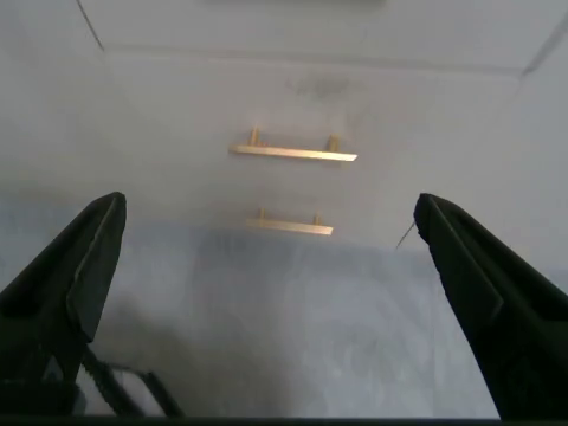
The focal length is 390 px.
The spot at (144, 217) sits 83 cm from the camera.
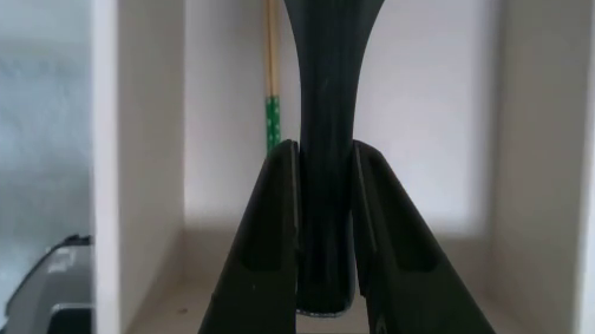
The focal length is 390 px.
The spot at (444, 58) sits 38 cm from the camera.
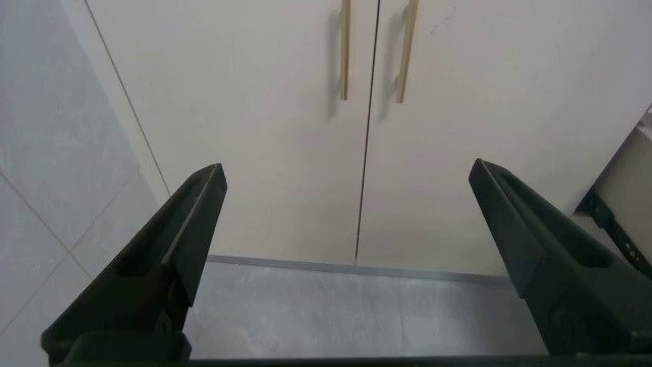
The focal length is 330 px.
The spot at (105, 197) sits 55 cm from the camera.
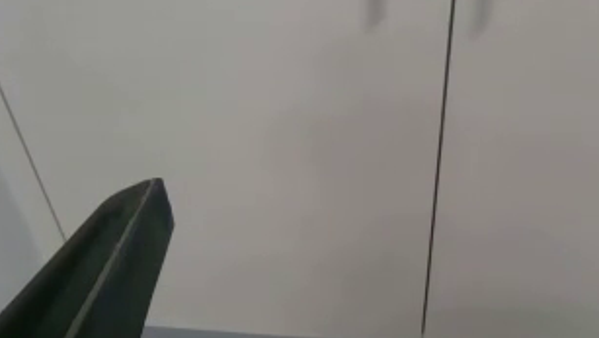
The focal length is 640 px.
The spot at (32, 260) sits 71 cm from the camera.
